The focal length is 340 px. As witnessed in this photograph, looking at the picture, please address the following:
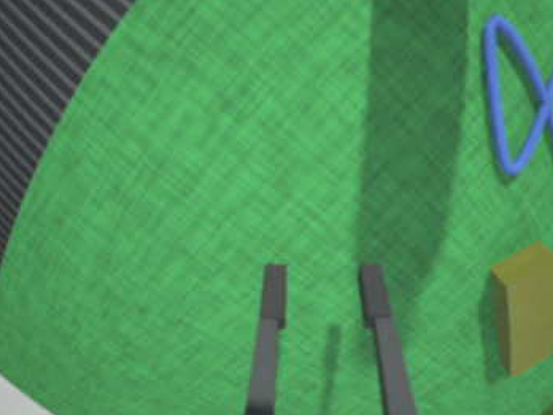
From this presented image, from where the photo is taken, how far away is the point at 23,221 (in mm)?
155

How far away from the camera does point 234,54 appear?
12.4 cm

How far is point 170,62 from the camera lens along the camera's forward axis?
0.125 m

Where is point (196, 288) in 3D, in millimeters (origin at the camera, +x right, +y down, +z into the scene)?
(-40, 40, 164)

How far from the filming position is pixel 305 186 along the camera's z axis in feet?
0.470

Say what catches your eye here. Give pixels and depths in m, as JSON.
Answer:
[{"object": "block", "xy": [525, 307], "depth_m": 0.148}]

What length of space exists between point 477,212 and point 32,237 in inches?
9.15

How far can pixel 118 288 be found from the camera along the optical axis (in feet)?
0.547

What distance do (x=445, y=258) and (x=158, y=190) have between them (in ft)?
0.460

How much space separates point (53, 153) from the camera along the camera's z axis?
0.140 meters

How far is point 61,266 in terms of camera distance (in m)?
0.164

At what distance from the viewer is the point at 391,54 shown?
0.122 meters

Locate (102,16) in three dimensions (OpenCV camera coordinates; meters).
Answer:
(-0.419, -0.434, 0.651)
